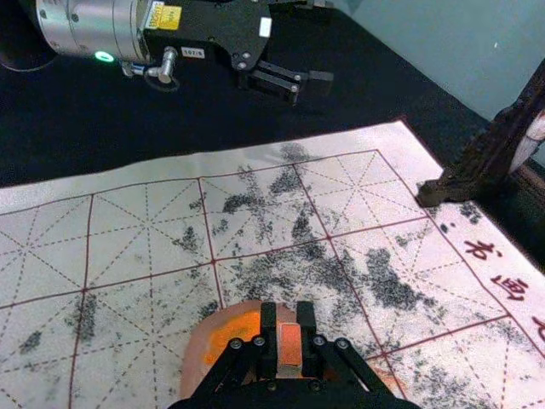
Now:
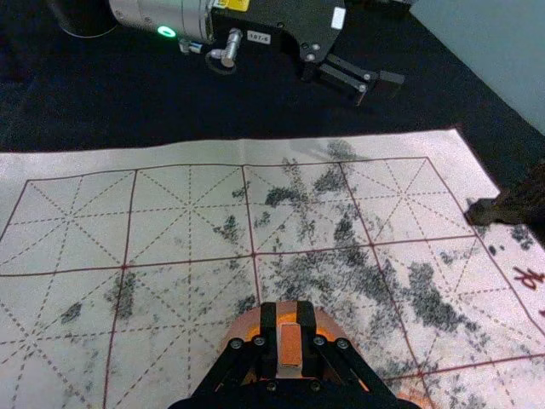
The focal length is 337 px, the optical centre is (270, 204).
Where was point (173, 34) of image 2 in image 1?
[111, 58]
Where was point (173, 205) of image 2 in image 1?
[131, 224]
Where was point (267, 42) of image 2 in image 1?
[202, 56]
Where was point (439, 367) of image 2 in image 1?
[401, 345]
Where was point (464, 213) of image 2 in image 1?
[415, 197]
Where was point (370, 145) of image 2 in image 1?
[321, 144]
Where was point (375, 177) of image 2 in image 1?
[328, 174]
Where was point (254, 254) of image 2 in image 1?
[214, 260]
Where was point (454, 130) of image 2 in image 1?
[400, 122]
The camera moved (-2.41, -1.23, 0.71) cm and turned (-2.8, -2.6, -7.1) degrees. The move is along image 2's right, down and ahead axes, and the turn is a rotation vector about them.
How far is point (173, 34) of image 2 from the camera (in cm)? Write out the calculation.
Same point in image 1: (111, 58)
Lens distortion: small
Corrected for the turn = (111, 58) rotated by (2.8, 2.6, 7.1) degrees = (146, 23)
Shift in x = 146 - 173 = -27 px
Pixels from centre = 146 - 270 = -124 px
Depth = (focal length × move right - pixels from centre × move ahead) / shift = (337 × (-2.41) - (-124) × 0.71) / (-27) = (-812.17 - (-88.04)) / (-27) = -724.13 / (-27) = 26.8 cm
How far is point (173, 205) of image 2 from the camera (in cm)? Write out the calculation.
Same point in image 1: (131, 224)
Lens distortion: small
Corrected for the turn = (131, 224) rotated by (2.8, 2.6, 7.1) degrees = (148, 191)
Shift in x = 148 - 173 = -25 px
Pixels from centre = 148 - 270 = -122 px
Depth = (focal length × move right - pixels from centre × move ahead) / shift = (337 × (-2.41) - (-122) × 0.71) / (-25) = (-812.17 - (-86.62)) / (-25) = -725.55 / (-25) = 29.0 cm
